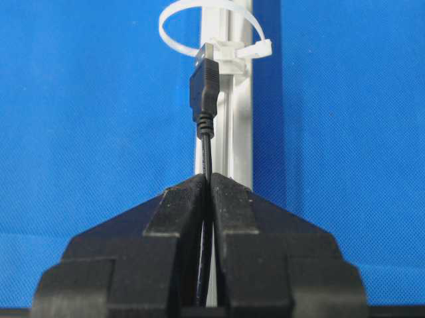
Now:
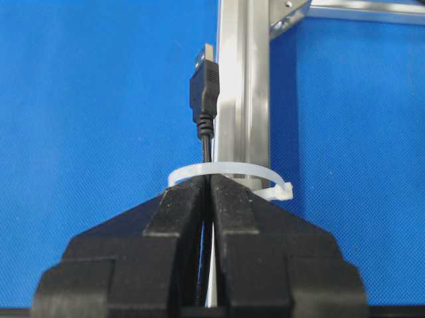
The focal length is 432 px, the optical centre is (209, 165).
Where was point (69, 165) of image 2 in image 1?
[70, 44]
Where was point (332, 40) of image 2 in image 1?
out of view
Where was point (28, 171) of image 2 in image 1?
[33, 49]
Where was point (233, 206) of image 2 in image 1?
on the gripper
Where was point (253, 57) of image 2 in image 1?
out of view
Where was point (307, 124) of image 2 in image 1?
[289, 9]
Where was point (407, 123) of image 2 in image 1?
[381, 9]
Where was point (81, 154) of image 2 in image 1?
[81, 34]
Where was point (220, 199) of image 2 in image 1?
on the gripper
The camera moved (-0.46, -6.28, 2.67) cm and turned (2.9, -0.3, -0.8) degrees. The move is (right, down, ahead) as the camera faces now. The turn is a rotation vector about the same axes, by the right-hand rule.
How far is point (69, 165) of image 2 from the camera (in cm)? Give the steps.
In image 1: (70, 44)
Lens distortion: small
With the camera's turn undone = (70, 44) rotated by (-2.9, 0.3, 0.8) degrees = (76, 66)
Shift in y = 66 - 165 = -99 px
Pixels from centre = 66 - 165 = -99 px
Depth = (focal length · move down - pixels from centre · move ahead) / shift = (432 · (-6.28) - (-99) · 2.67) / (-99) = (-2712.96 - (-264.33)) / (-99) = -2448.63 / (-99) = 24.7 cm
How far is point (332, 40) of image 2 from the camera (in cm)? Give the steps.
In image 1: out of view, so can't triangulate
Depth by eye ≈ 28.5 cm
